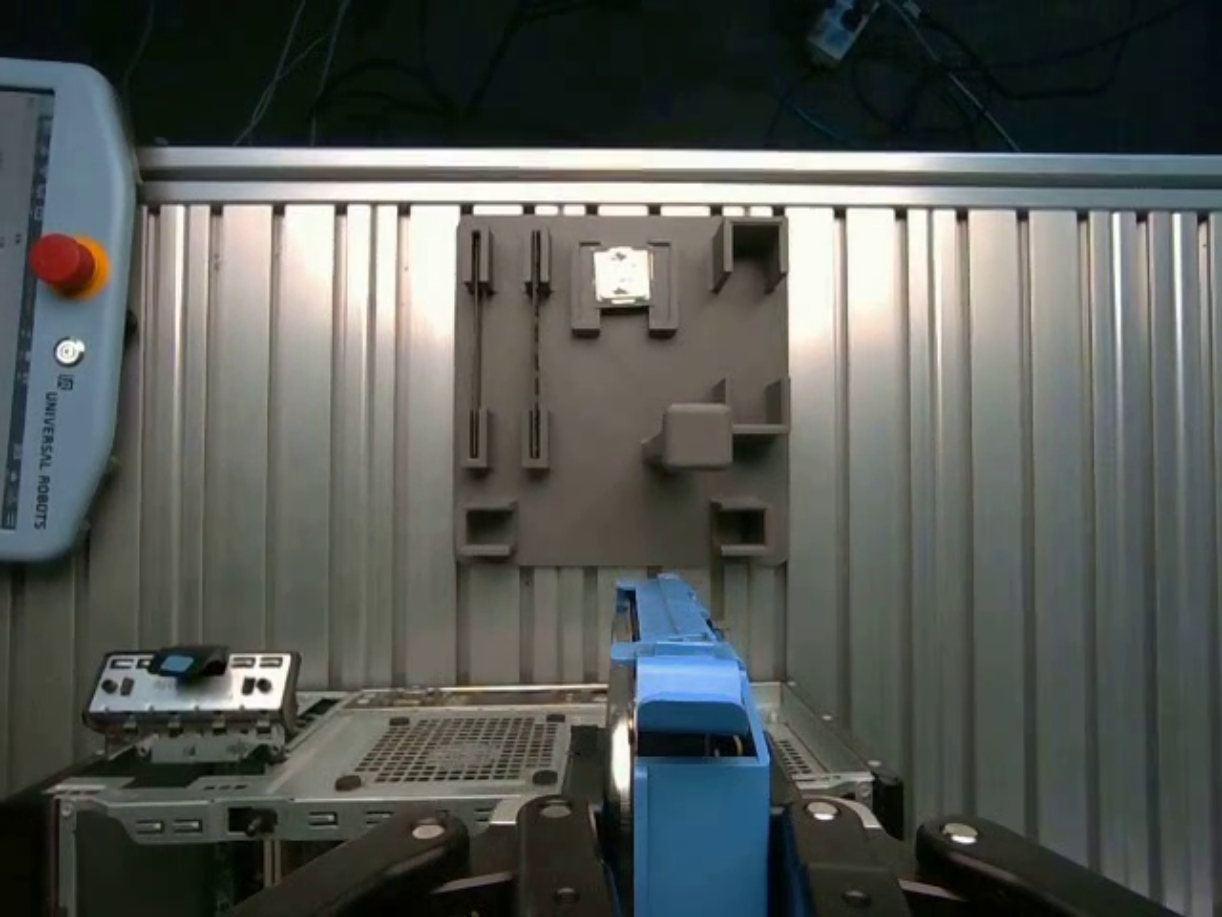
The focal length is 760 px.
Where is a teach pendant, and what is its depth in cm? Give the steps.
Location: (58, 308)
Edge pixels: (68, 63), (68, 551)
Span in pixels = 551 - 63 = 488 px
Real span ≈ 29.1 cm
Distance from the camera = focal length * real span / span in pixels = 760 * 29.1 / 488 = 45.3 cm
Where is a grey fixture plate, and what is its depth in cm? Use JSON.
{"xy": [621, 383], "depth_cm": 47.0}
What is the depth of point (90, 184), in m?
0.445
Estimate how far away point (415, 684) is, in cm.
46.5
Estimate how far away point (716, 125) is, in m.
1.333
